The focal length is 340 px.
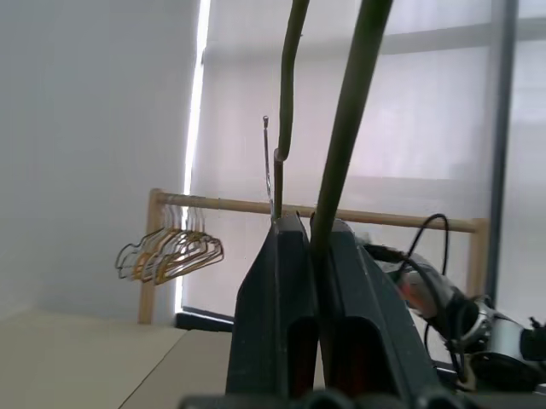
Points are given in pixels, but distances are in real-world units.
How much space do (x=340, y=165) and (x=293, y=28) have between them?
0.05m

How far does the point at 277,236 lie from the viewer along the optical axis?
0.253ft

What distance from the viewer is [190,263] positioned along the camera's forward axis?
869mm

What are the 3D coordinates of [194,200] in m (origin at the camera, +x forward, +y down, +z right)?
(0.875, -0.011, -0.201)

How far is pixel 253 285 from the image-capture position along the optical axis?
0.228 feet

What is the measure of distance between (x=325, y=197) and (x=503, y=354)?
41.5 cm

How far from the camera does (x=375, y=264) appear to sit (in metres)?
0.07

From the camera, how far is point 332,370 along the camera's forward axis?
0.07 m

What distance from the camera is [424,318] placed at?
1.394 feet

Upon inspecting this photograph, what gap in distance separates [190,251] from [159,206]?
0.467 ft

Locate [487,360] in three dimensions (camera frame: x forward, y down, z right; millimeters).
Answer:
(365, 173, 238)

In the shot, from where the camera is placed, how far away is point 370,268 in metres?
0.07

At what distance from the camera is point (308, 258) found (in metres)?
0.07

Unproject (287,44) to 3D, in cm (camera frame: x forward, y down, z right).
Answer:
(9.9, -4.7, 0.5)

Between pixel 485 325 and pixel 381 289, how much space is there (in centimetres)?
41.3

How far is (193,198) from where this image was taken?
0.88m
